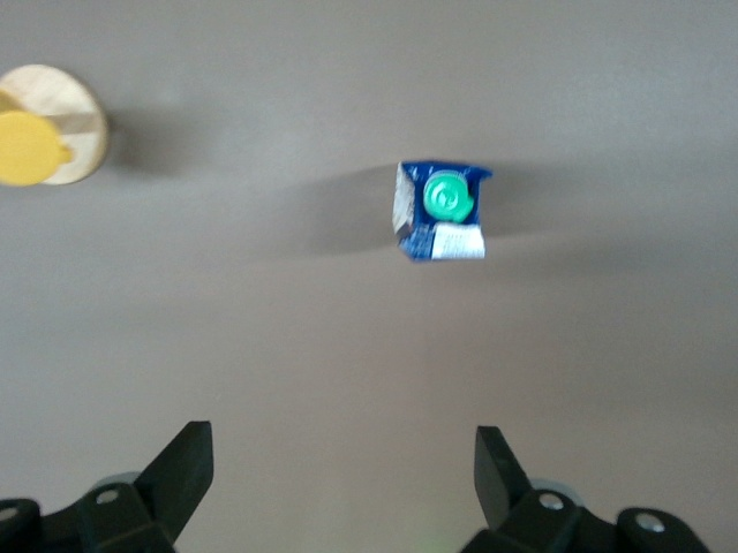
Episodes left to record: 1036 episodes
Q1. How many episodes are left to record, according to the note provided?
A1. 1036 episodes

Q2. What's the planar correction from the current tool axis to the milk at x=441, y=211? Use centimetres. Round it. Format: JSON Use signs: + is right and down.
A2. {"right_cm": 6, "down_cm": -10}

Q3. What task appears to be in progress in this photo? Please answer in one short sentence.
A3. The gripper appears to be approaching a blue carton with a green cap, possibly to pick it up.

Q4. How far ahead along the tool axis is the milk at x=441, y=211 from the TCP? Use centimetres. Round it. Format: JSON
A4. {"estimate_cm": 17}

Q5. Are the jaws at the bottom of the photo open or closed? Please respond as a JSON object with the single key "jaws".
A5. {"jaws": "open"}

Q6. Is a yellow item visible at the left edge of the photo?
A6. Yes, it is.

